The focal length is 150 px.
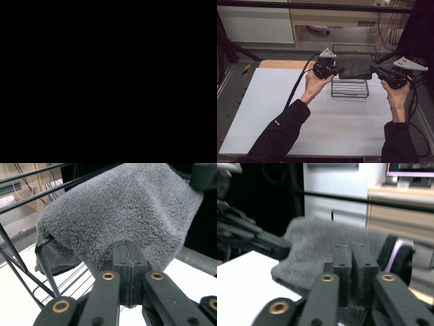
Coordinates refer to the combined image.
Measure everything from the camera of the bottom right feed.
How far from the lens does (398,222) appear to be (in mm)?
1310

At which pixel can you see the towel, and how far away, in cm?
(327, 244), 18.3 cm

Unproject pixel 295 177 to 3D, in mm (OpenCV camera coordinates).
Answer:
(-294, -672, 1498)

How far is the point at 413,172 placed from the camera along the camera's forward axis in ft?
4.592

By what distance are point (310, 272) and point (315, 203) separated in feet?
5.614

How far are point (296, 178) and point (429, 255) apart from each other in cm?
166.2

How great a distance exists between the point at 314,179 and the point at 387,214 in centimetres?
89.9

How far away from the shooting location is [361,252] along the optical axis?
0.308 ft

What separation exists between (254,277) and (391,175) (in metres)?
1.651

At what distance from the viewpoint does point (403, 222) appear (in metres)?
1.280

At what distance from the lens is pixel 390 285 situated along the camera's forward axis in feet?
0.204

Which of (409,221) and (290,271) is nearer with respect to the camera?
(290,271)

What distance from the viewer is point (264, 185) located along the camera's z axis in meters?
1.466

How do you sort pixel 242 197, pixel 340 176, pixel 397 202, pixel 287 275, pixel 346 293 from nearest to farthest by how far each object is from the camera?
pixel 346 293 → pixel 287 275 → pixel 397 202 → pixel 242 197 → pixel 340 176

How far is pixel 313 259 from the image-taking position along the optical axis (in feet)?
0.590

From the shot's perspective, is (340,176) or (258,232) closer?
(258,232)

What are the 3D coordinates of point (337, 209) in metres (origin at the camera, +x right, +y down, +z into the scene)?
(0.134, -0.387, 1.627)

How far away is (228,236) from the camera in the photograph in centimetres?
16.4
